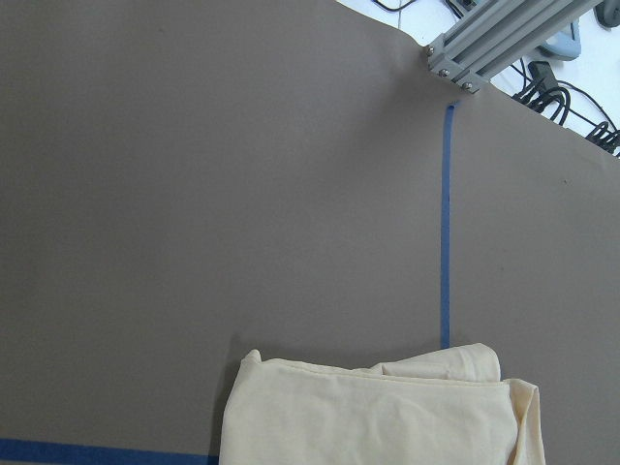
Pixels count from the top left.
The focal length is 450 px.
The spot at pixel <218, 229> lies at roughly 31.0 cm from the camera.
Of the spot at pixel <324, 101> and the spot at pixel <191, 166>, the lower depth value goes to the spot at pixel <191, 166>.
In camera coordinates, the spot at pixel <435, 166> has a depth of 43.1 cm.
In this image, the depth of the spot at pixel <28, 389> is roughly 23.6 cm.
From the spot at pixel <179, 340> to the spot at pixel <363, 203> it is 18.3 cm.
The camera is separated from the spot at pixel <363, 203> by 37.6 cm.
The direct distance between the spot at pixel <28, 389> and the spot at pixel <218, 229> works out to 14.2 cm.
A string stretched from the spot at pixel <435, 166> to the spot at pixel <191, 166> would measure 23.4 cm.
